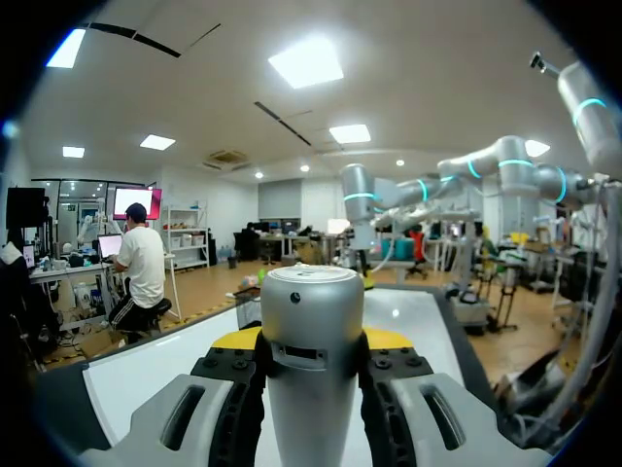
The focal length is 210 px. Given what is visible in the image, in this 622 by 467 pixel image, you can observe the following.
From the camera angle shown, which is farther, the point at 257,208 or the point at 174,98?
the point at 257,208

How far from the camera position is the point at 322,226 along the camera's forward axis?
5.516 meters

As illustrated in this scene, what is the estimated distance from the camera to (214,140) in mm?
3089

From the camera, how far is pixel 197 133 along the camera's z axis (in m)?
2.710

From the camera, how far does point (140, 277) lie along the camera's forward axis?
1099 millimetres

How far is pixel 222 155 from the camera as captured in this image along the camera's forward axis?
150.55 inches

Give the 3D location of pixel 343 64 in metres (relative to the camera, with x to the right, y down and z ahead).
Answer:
(0.274, -1.755, 1.478)

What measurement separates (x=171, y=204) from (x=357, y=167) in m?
4.899

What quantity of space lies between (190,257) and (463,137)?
20.840 feet

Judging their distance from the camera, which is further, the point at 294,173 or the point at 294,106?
the point at 294,173

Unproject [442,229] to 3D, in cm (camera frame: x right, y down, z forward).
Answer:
(309.6, -29.0, 435.8)

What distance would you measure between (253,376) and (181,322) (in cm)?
239.2

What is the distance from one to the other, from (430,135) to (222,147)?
3.850 metres

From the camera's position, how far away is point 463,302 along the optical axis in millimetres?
1617

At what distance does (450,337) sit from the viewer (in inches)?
14.59

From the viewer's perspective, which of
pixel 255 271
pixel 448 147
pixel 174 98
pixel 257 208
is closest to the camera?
pixel 174 98

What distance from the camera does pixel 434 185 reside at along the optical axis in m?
0.733

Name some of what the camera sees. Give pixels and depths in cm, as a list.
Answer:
- probe (313, 361): 7.7 cm
